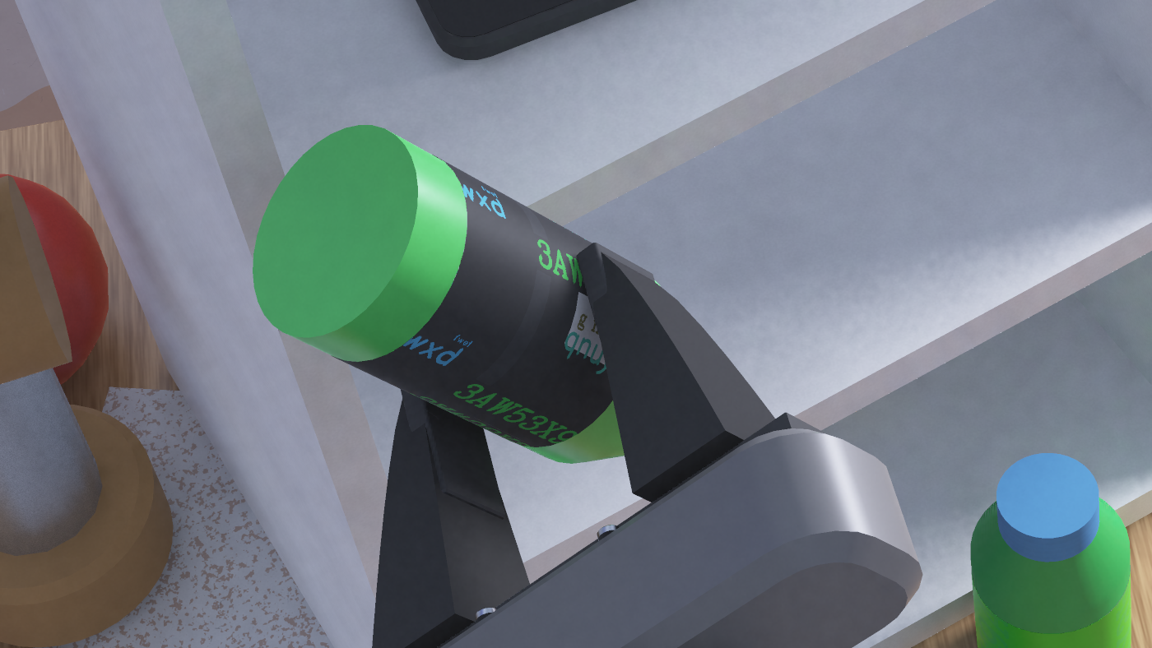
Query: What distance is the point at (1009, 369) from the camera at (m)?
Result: 1.089m
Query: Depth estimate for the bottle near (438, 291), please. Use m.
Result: 0.668m
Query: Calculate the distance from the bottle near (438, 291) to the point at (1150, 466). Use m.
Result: 0.449m
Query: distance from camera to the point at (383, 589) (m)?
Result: 0.698m
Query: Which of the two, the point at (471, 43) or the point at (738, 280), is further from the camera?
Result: the point at (738, 280)
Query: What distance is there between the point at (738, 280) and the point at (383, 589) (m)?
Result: 0.275m
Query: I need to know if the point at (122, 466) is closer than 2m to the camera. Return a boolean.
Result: true
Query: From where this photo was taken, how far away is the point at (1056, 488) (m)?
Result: 0.962m
